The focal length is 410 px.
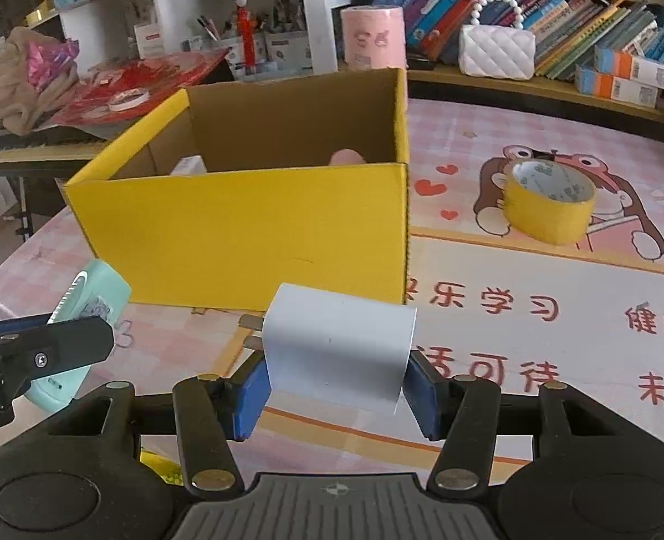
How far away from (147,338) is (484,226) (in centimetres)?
29.9

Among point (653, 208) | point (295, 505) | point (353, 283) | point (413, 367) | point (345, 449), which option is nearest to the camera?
point (295, 505)

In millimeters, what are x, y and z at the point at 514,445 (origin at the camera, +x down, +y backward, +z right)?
(100, -204, 103)

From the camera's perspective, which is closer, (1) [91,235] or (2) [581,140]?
(1) [91,235]

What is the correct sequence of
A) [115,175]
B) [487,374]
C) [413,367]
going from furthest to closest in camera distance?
[115,175], [487,374], [413,367]

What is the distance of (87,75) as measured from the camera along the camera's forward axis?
896mm

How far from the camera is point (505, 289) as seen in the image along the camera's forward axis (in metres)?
0.296

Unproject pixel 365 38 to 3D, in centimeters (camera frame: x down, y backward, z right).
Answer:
(-30.9, -49.2, 4.5)

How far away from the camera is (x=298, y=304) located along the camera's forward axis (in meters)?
0.131

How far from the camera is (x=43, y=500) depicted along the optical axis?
43 mm

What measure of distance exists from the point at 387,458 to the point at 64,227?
0.456m

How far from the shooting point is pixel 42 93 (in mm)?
823

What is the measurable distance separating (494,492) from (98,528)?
5.8cm

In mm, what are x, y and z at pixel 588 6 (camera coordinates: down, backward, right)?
(-435, -486, 427)

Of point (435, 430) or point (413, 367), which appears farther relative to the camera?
point (413, 367)

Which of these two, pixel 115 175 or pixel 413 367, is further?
pixel 115 175

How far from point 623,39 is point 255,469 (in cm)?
77.1

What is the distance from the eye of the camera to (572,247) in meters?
0.322

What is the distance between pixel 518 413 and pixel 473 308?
210 millimetres

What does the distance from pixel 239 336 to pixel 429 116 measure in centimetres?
43.3

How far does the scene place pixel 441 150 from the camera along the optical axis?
47.5cm

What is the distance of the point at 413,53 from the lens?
0.643m

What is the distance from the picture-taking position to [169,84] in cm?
66.1
